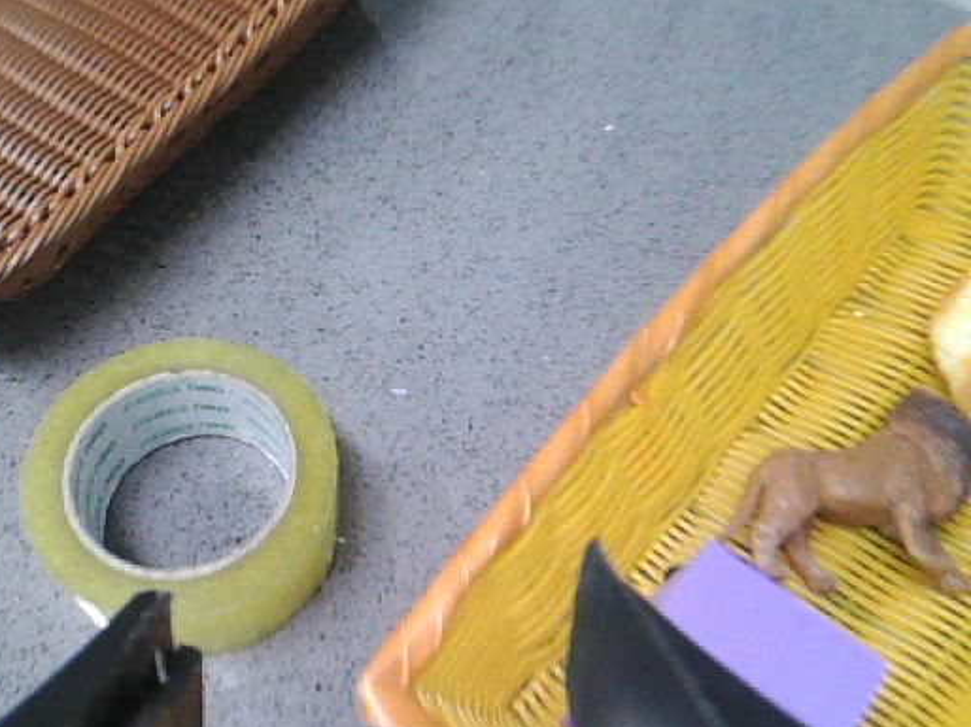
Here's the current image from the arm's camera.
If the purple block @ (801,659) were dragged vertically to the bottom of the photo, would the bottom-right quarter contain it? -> yes
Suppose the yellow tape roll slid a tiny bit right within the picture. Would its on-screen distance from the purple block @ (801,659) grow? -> no
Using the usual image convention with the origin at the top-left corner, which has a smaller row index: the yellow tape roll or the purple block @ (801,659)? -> the yellow tape roll
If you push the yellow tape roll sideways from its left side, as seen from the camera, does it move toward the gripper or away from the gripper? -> toward the gripper
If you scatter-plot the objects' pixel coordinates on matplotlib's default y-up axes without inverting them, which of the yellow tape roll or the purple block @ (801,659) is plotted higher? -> the purple block
